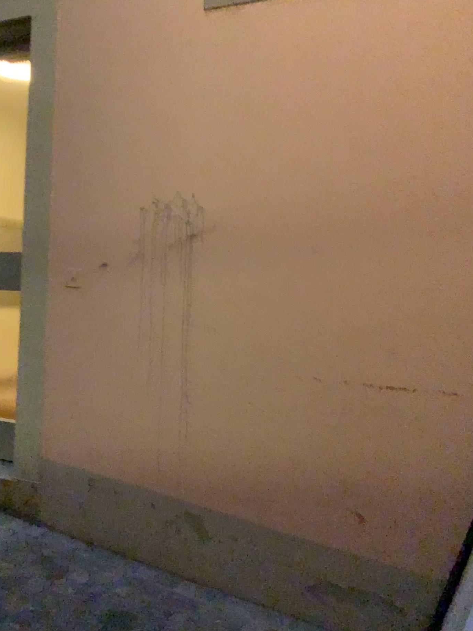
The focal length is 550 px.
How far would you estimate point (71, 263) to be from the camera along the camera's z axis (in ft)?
8.37

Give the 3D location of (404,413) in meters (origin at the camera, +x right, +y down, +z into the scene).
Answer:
(0.60, 0.35, 1.97)

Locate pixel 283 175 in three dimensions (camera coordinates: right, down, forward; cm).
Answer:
(18, -54, 213)

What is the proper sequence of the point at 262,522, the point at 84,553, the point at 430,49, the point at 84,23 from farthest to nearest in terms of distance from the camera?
1. the point at 84,23
2. the point at 84,553
3. the point at 262,522
4. the point at 430,49

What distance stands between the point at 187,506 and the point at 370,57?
1910 millimetres

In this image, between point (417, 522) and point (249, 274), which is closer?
point (417, 522)

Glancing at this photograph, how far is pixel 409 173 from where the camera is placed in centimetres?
195

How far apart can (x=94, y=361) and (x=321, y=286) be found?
1101 mm

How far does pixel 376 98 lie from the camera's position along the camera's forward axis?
199 centimetres

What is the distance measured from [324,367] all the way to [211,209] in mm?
789

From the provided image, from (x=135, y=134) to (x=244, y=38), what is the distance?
23.9 inches

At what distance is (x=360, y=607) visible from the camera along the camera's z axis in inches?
80.2

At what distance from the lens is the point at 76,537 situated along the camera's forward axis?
2521 millimetres

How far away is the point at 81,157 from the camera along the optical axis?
2.52m

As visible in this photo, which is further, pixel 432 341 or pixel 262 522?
pixel 262 522

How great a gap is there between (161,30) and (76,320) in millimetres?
1330

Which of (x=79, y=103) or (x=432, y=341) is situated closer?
(x=432, y=341)

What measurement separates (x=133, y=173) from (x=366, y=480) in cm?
159

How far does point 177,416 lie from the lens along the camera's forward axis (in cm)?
233

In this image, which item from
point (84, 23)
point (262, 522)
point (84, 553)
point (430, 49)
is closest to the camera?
point (430, 49)

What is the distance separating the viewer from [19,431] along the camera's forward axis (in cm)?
262

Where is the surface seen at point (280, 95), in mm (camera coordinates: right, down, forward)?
(172, -858, 2136)

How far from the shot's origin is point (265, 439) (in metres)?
2.18
